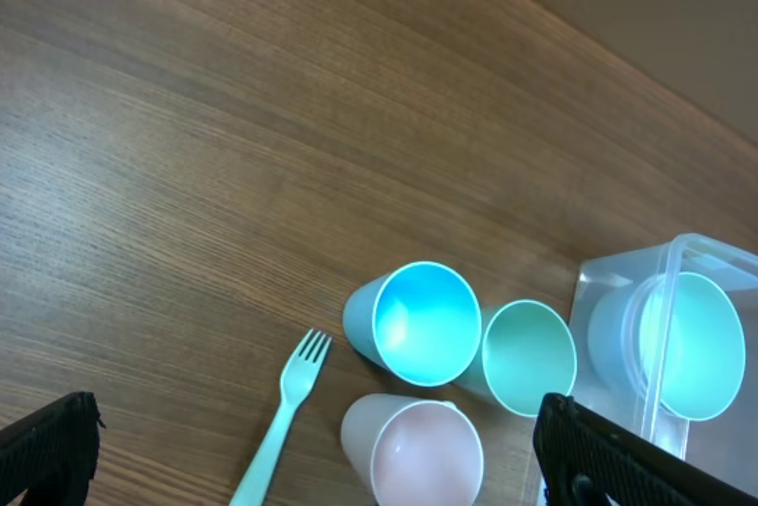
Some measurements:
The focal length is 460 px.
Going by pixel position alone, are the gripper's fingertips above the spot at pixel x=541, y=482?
Yes
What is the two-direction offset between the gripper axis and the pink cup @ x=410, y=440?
59 millimetres right and 164 millimetres down
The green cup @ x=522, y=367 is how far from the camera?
335 millimetres
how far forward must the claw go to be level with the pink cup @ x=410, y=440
139 millimetres
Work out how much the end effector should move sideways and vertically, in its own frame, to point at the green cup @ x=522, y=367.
150 millimetres right and 150 millimetres down
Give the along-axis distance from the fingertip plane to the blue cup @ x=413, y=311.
226 millimetres
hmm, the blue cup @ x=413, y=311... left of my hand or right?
Right
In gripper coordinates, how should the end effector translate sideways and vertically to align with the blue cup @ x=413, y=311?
72 millimetres right and 122 millimetres down
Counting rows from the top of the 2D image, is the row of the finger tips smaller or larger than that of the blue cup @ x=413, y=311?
Larger
